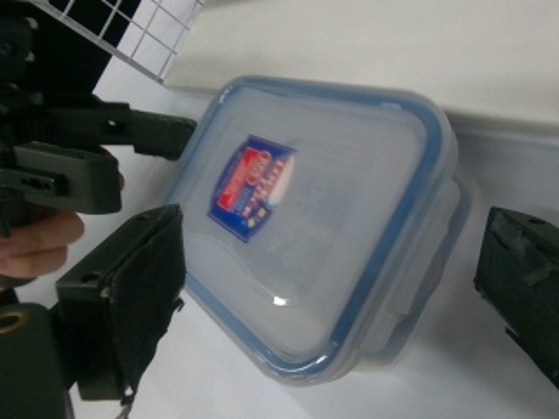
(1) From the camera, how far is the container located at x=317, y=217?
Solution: The depth of the container located at x=317, y=217 is 12 centimetres.
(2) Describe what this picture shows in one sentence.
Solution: A clear plastic food container with a blue-edged lid sits on a white surface, with black gripper parts around it and part of a hand at the left.
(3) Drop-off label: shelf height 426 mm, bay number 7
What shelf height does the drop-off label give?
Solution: 426 mm
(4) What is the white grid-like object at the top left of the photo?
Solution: A wire rack or basket
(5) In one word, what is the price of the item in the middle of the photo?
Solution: Unknown
